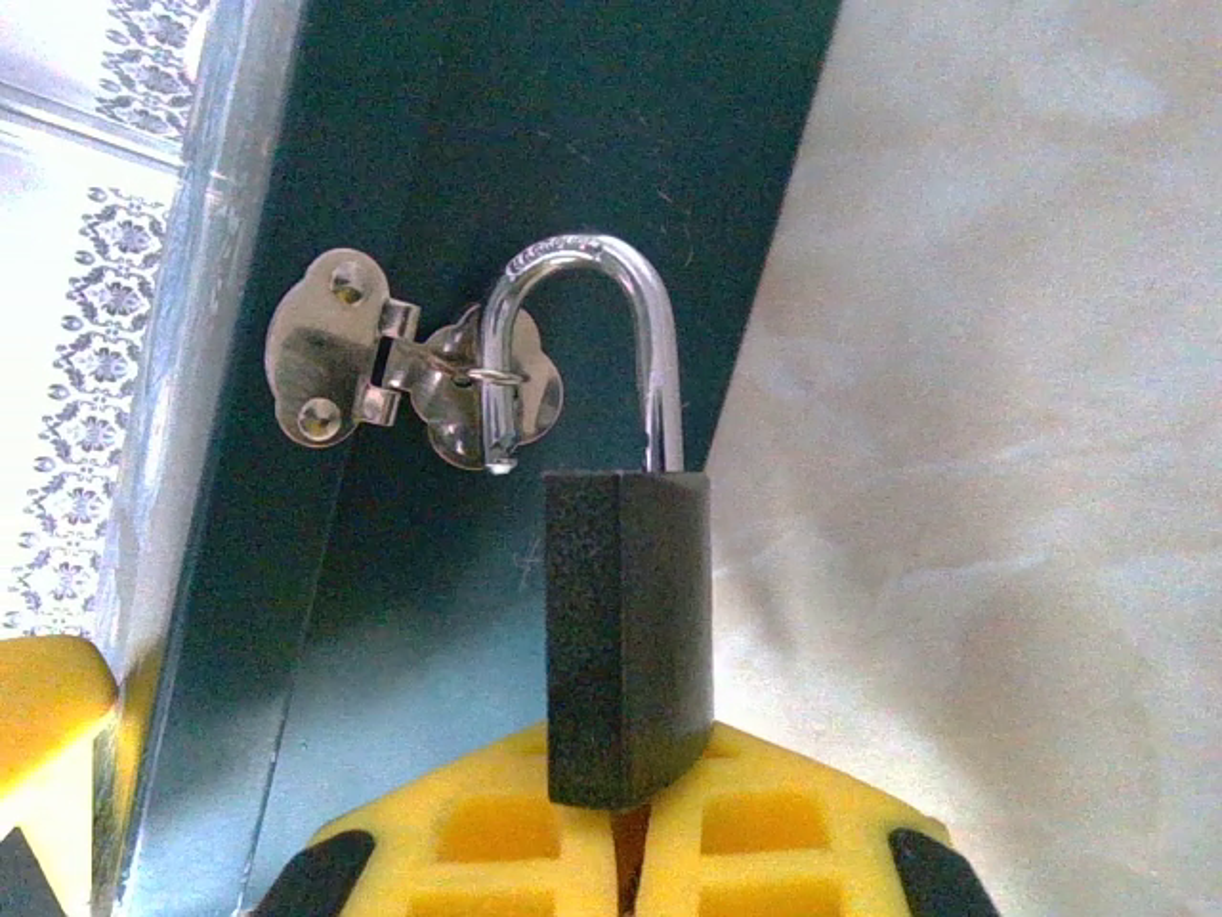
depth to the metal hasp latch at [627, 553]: 67 mm.
